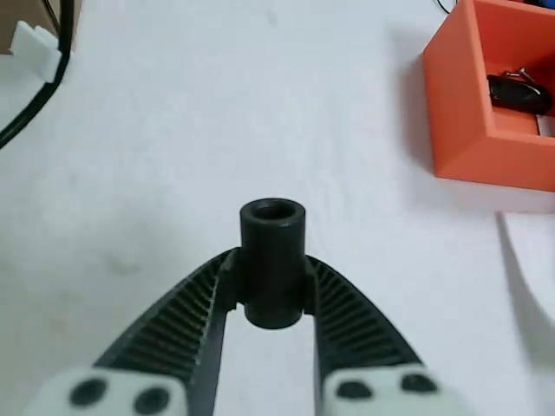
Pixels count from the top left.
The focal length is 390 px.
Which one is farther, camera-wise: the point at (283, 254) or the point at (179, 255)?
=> point at (179, 255)
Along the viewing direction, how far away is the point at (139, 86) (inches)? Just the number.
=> 9.3
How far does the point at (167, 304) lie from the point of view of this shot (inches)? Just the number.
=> 4.1
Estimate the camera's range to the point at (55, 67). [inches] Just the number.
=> 8.9
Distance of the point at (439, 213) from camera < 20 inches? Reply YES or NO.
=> YES.
